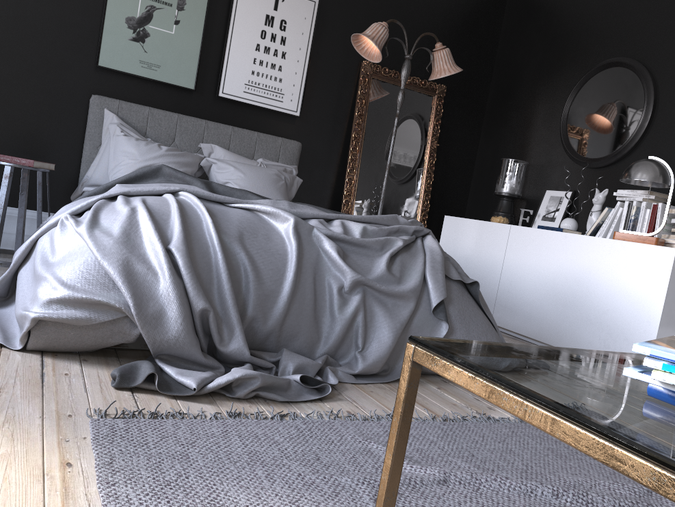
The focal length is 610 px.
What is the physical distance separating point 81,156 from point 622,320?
4.20 metres

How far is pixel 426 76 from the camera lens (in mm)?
6148

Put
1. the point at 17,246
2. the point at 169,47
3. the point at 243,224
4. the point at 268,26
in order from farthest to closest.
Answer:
the point at 268,26
the point at 169,47
the point at 17,246
the point at 243,224

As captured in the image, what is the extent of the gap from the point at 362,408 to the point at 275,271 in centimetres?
73

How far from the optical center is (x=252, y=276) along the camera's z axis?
2630mm

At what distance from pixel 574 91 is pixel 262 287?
3994mm

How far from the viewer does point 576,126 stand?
5.35 metres

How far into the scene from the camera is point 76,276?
2.35m

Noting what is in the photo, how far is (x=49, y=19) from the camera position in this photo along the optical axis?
4.64 meters

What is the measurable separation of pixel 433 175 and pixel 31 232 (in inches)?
150

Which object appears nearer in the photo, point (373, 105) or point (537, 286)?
point (537, 286)

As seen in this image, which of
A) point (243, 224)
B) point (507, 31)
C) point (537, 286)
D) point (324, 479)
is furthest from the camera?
point (507, 31)

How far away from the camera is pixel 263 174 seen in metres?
4.83

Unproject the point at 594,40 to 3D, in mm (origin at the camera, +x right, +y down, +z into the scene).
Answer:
(2252, -1868, 5332)

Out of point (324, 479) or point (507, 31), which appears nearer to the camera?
point (324, 479)

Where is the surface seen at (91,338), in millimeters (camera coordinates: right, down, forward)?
(-949, 327, 2336)

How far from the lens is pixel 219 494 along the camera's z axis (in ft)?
4.86

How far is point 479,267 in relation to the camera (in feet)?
17.4

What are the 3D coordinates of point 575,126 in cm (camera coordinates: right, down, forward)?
(210, -112, 535)

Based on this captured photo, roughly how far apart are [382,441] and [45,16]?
4264 millimetres

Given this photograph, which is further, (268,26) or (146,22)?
(268,26)

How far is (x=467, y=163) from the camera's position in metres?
6.52

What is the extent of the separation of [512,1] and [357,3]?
1.79 meters
